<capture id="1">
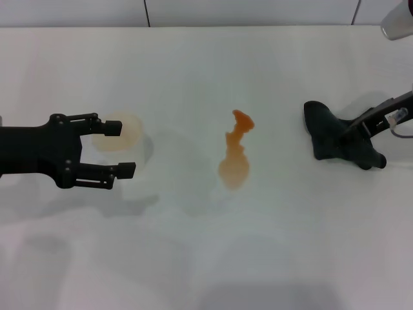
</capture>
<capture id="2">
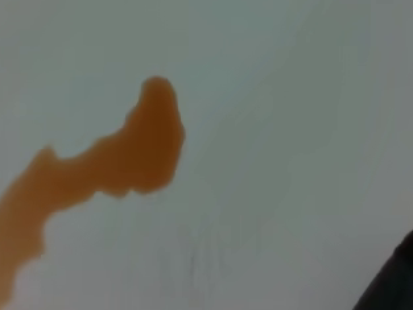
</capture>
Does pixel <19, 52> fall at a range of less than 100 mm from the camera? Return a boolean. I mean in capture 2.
false
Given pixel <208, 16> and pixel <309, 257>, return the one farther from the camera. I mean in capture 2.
pixel <208, 16>
